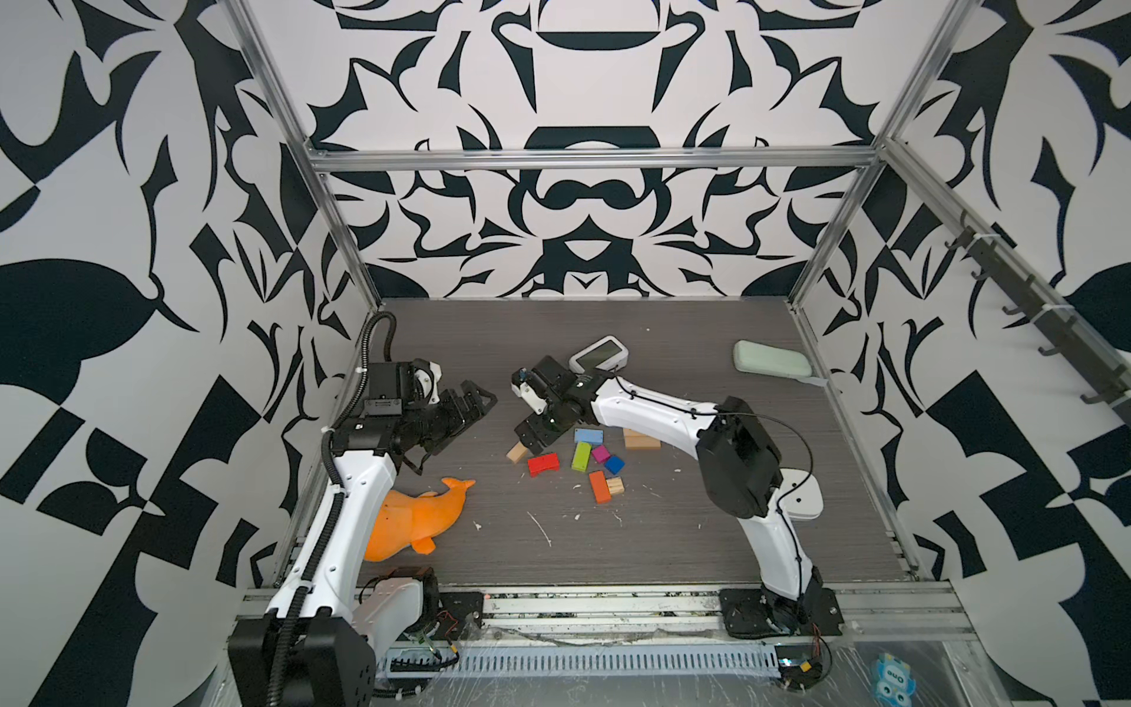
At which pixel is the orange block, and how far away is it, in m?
(602, 494), 0.882 m
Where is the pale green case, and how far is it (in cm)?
(749, 356), 108.7 cm
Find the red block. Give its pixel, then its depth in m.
(542, 463), 0.904 m
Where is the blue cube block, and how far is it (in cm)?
(614, 463), 93.0 cm
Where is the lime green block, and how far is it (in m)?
(581, 455), 0.932 m
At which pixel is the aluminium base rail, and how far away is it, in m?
(641, 615), 0.766 m
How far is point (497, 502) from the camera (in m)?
0.88
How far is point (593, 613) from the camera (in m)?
0.77
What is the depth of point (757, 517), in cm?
55.5
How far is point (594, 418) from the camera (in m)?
0.68
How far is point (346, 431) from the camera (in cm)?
54.5
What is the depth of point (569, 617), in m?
0.76
